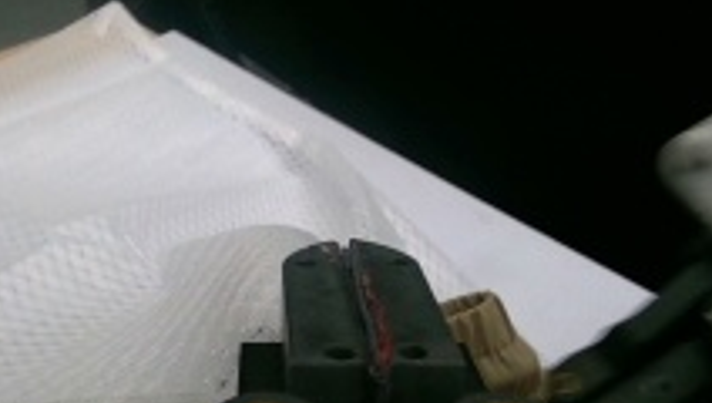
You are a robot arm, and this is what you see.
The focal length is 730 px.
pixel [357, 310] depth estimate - 9.7 cm
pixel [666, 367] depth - 16.6 cm
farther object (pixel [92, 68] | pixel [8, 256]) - Pixel [92, 68]
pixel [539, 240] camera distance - 42.1 cm
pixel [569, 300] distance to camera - 38.5 cm
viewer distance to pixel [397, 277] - 10.9 cm
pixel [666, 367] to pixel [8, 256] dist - 26.7 cm
